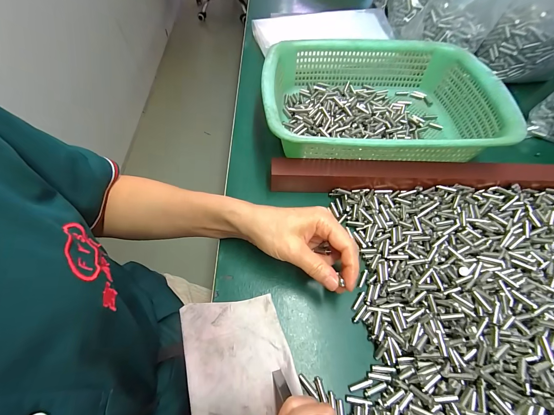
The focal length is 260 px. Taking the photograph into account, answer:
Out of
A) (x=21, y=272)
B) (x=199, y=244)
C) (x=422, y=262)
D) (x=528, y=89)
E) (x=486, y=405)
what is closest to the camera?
(x=21, y=272)

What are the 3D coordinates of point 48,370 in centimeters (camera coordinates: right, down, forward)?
(-11.8, 8.4, 13.5)

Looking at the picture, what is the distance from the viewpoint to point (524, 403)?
0.665 feet

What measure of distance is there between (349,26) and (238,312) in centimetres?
59.4

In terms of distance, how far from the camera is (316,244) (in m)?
0.267

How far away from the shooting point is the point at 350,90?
0.435m

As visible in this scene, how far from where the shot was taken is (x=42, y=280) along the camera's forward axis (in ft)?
0.468

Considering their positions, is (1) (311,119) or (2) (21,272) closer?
(2) (21,272)

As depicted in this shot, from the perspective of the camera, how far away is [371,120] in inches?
14.63

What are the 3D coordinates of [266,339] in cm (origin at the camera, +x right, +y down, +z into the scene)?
(-1.0, 12.4, 24.4)

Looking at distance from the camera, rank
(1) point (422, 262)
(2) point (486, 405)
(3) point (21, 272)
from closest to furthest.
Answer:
(3) point (21, 272) < (2) point (486, 405) < (1) point (422, 262)

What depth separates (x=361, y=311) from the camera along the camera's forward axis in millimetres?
259

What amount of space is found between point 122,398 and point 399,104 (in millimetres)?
493

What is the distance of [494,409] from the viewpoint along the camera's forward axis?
0.674 feet

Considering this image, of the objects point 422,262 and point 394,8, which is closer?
point 422,262

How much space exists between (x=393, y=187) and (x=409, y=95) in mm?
200

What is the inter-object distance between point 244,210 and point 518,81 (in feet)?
1.826

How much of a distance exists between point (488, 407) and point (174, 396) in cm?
30.5

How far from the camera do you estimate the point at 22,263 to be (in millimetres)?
137

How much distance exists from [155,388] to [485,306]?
0.353m

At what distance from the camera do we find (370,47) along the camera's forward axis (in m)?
0.396

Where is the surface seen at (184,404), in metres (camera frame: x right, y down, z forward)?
(-0.105, 0.223, 0.295)

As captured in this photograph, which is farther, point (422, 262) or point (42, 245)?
point (422, 262)
